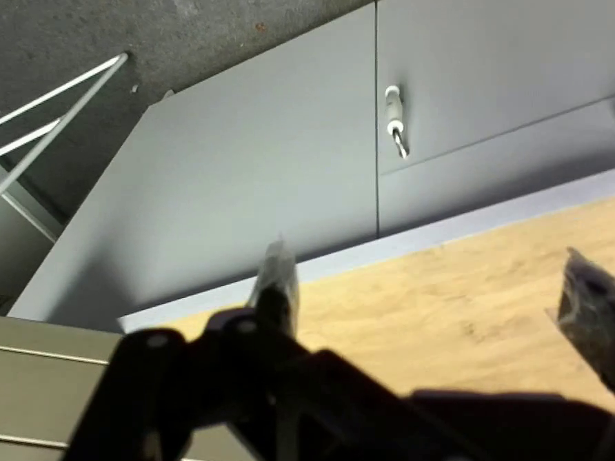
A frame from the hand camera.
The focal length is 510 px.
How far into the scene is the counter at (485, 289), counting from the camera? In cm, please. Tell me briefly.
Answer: In camera coordinates, the counter at (485, 289) has a depth of 44.2 cm.
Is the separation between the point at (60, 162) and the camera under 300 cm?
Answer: yes
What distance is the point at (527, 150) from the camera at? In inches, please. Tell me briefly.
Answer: The point at (527, 150) has a depth from the camera of 18.7 in.
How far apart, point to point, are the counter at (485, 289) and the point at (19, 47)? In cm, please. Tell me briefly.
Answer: The distance separating the counter at (485, 289) and the point at (19, 47) is roughly 130.4 cm.
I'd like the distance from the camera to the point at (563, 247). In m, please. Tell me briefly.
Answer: Along the camera's viewing axis, the point at (563, 247) is 0.415 m out.
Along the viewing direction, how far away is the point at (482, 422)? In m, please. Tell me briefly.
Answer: The point at (482, 422) has a depth from the camera of 0.089 m.
